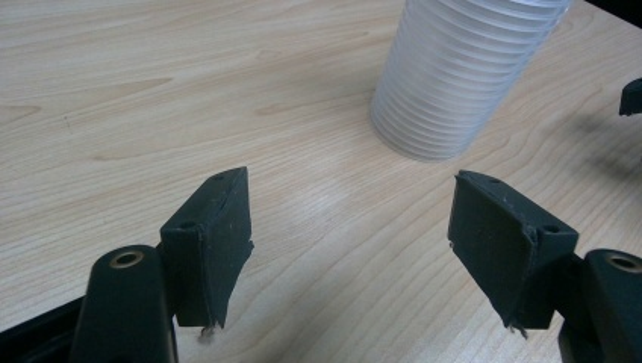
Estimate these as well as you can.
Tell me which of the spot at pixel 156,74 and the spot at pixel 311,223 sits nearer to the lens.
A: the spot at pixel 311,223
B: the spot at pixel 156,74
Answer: A
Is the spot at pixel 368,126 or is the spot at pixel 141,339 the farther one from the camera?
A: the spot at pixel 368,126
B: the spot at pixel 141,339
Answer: A
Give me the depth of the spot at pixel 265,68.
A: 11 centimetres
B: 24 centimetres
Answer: B
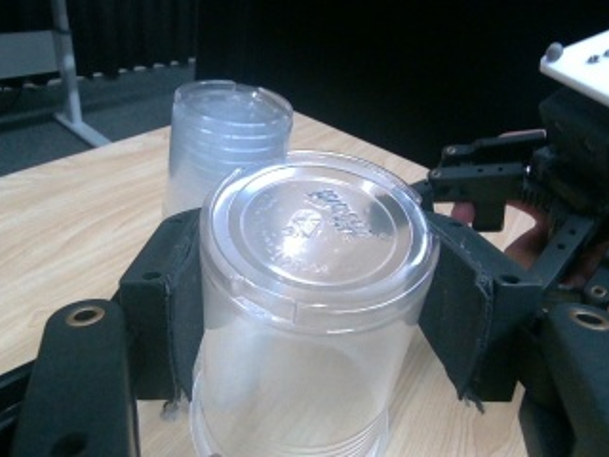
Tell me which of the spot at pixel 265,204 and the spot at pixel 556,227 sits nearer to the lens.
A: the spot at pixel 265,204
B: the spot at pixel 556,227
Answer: A
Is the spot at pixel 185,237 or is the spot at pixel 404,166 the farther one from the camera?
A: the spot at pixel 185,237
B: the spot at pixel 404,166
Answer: B
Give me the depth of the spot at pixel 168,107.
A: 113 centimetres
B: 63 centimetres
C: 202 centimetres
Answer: C
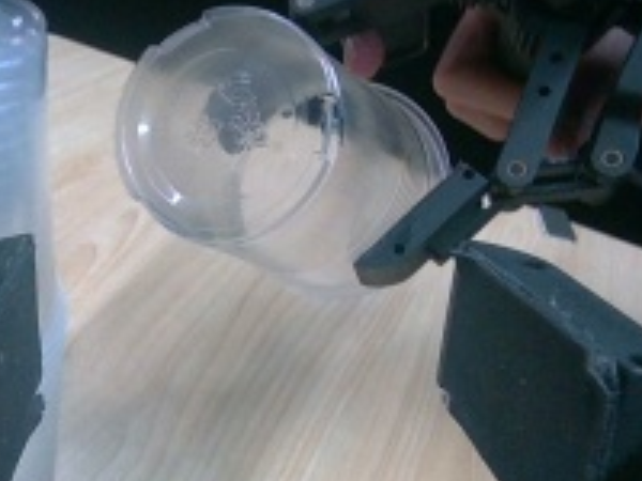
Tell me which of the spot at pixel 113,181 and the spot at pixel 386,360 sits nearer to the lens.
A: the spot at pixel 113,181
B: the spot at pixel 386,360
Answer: B
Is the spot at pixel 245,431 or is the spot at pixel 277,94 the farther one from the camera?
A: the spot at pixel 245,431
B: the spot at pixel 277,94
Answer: A
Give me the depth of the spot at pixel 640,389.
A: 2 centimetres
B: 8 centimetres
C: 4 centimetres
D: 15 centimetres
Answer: B
